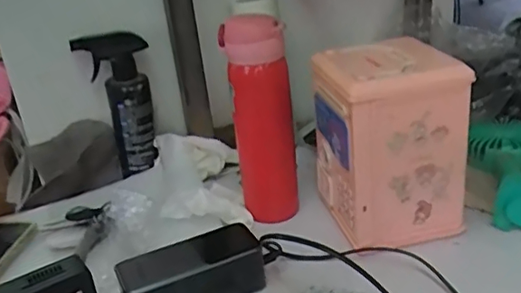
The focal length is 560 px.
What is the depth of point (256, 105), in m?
0.593
